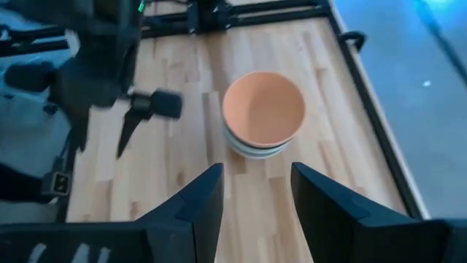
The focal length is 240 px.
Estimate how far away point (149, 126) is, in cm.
61.0
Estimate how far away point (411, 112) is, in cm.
160.5
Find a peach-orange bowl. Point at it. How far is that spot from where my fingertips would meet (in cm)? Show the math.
Where the fingertips would meet: pixel (260, 172), depth ~ 10.9 cm
Peach-orange bowl: pixel (263, 105), depth ~ 47.5 cm
Ahead = object depth - fingertip depth = 47.5 - 10.9 = 36.6 cm
Right of the fingertips ~ 4.2 cm
Down from the fingertips ~ -7.1 cm
Distance = sqrt(ahead**2 + right**2 + down**2) = sqrt(36.6**2 + 4.2**2 + (-7.1)**2) = 37.5 cm
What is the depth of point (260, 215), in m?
0.520
